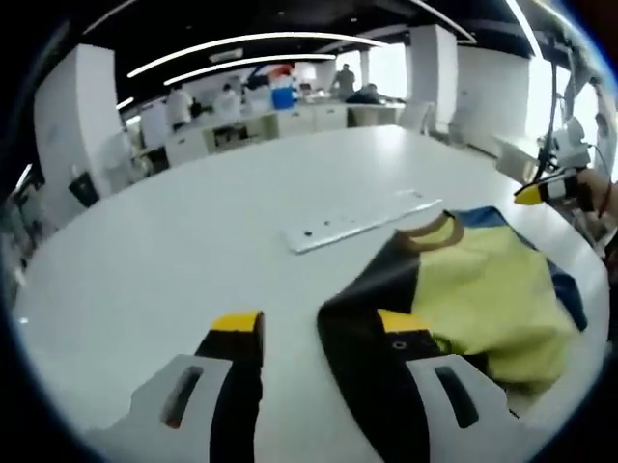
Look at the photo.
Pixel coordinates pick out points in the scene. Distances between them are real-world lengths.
(1) Could you work out the distance between the spot at (350, 393) and the spot at (457, 267)?
Solution: 8 inches
(2) Could you work out the distance between the spot at (240, 104) and the spot at (345, 183)?
Solution: 79 inches
(3) Could you work out the distance between the spot at (180, 177) and the spot at (474, 129)?
Solution: 195 inches
(4) Tell me which of the spot at (350, 393) and the spot at (474, 129) is more distant from the lens.
Solution: the spot at (474, 129)
(5) distance camera the spot at (457, 267)
Solution: 9 inches
